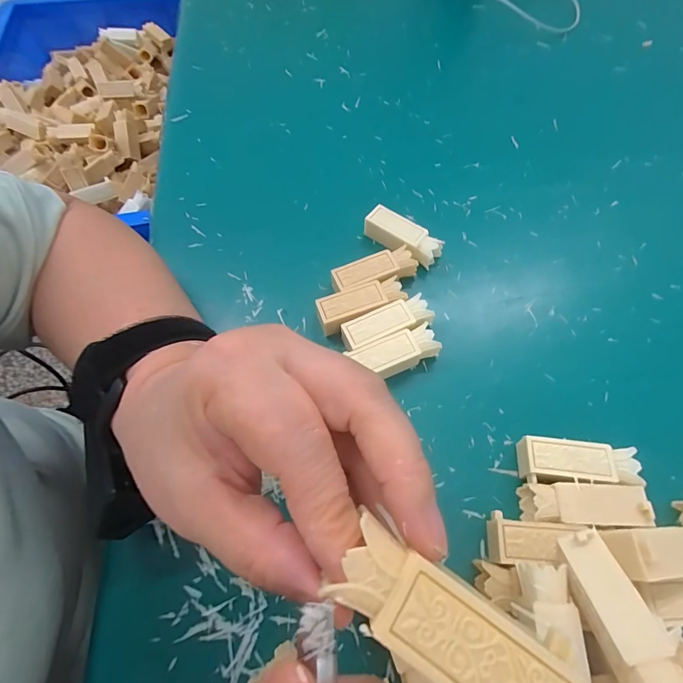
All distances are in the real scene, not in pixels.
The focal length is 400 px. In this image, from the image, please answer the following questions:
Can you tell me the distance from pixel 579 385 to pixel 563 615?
13.5 centimetres

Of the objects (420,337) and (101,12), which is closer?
(420,337)

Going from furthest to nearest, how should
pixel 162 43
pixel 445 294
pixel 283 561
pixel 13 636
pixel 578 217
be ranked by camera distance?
pixel 162 43, pixel 578 217, pixel 445 294, pixel 13 636, pixel 283 561

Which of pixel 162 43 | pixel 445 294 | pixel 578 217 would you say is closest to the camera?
pixel 445 294

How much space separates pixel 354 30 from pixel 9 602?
59.1 centimetres

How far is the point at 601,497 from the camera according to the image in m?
0.210

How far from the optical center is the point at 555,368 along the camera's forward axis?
0.263 meters

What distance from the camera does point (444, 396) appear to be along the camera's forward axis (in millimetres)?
257

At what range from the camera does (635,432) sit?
0.244 meters

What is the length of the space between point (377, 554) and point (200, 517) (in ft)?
0.176

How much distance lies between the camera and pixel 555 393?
25.5 cm

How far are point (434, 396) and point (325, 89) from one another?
356 millimetres

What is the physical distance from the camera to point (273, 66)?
420 mm

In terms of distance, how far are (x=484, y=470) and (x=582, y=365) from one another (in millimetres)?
102

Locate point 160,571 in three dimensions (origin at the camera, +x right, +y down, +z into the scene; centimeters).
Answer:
(-9.2, 11.6, 22.3)

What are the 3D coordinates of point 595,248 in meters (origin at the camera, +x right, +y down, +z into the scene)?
(0.207, -0.076, 0.304)

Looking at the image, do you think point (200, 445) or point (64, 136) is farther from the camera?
point (64, 136)

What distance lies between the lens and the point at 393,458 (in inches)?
4.29

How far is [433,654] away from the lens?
0.097 metres

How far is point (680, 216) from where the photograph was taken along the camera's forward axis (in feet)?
1.029

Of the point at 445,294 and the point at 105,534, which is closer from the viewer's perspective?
the point at 105,534

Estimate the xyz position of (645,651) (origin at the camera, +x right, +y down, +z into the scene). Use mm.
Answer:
(113, 114, 154)

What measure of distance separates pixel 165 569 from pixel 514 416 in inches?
8.36
